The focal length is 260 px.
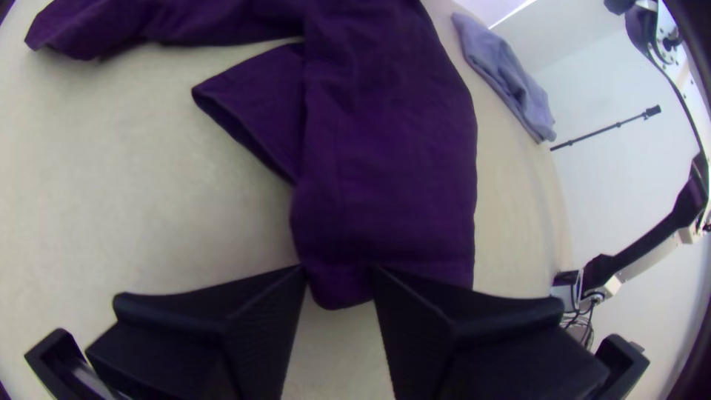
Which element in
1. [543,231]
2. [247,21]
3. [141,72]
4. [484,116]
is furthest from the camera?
[543,231]

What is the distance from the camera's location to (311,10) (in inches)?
5.29

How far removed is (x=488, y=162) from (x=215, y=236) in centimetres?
29.4

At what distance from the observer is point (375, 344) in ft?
0.495

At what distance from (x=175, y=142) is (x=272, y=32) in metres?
0.107

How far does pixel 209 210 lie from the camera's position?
0.398 feet

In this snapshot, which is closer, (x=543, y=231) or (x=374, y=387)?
(x=374, y=387)

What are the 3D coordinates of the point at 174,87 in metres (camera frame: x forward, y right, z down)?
(0.121, -0.099, -0.072)

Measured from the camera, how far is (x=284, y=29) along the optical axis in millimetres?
156

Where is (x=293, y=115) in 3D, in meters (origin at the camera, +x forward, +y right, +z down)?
(0.142, -0.026, -0.053)

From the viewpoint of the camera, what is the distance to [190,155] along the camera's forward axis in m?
0.121

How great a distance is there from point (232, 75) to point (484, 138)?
0.949ft

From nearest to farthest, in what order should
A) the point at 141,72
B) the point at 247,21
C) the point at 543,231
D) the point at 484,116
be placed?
1. the point at 141,72
2. the point at 247,21
3. the point at 484,116
4. the point at 543,231

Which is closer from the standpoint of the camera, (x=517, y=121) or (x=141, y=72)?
(x=141, y=72)

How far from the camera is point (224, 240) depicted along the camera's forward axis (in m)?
0.122

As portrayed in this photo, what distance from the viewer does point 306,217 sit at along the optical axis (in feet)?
0.384

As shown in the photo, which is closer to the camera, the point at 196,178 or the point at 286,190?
the point at 196,178

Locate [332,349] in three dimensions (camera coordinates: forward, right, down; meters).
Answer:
(0.137, -0.003, 0.087)

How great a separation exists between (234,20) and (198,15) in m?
0.026

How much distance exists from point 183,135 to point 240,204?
2.06 inches

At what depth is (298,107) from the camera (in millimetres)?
144

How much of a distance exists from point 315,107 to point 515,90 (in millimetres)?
430

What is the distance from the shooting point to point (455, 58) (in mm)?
300
